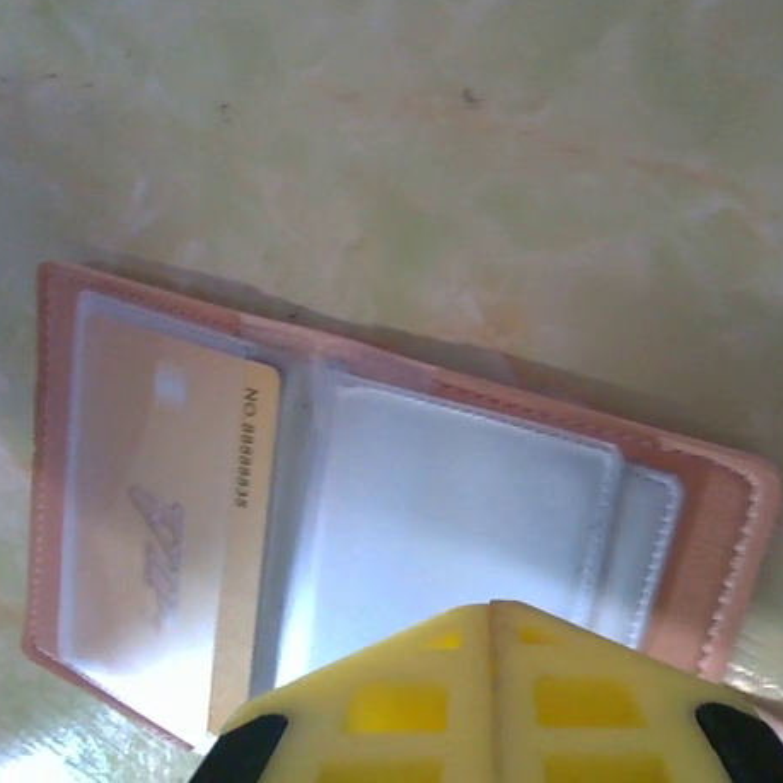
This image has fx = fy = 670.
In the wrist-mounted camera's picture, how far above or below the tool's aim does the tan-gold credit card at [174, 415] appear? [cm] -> up 0.2
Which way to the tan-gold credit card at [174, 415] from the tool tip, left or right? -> left
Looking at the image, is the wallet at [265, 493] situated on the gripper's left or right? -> left
